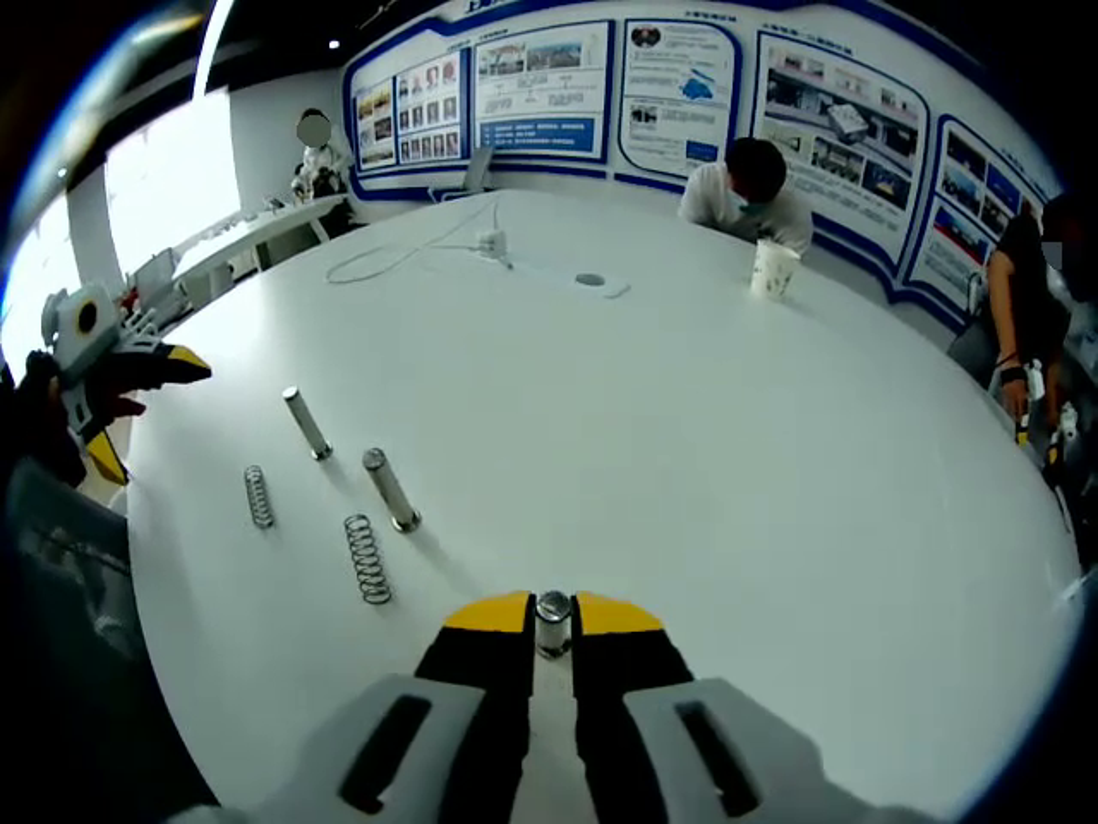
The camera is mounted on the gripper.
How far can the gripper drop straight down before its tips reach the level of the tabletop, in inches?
roughly 1.8 inches
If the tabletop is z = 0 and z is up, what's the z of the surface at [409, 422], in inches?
roughly 0.0 inches
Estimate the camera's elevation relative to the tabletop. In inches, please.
roughly 7.0 inches
